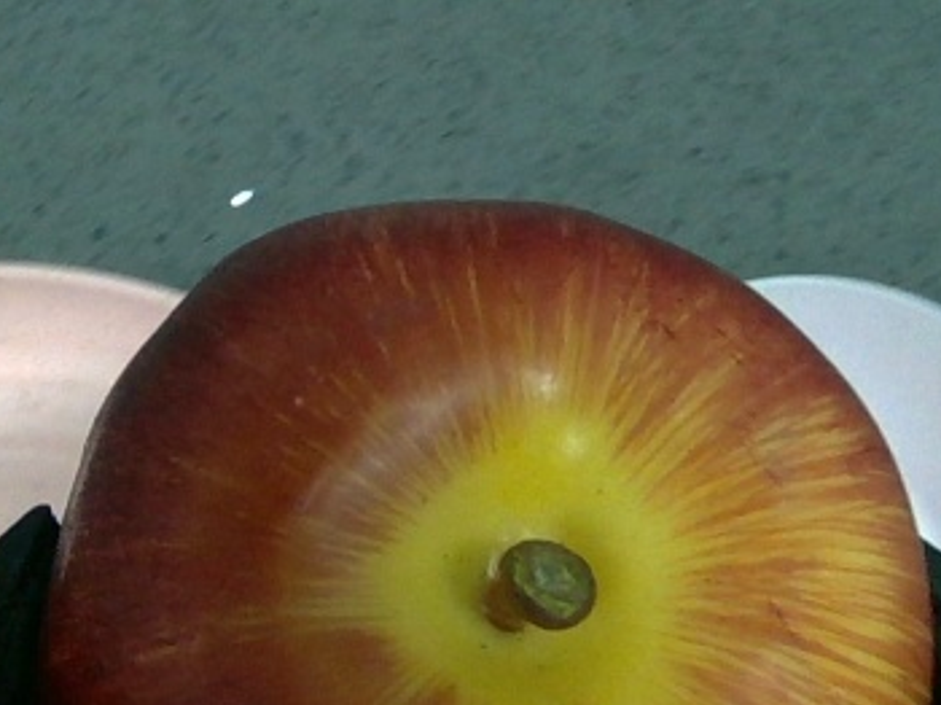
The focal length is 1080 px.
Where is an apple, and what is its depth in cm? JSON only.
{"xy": [487, 652], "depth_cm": 7.4}
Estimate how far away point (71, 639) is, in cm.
7.9
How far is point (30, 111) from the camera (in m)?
0.268
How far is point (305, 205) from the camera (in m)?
0.266
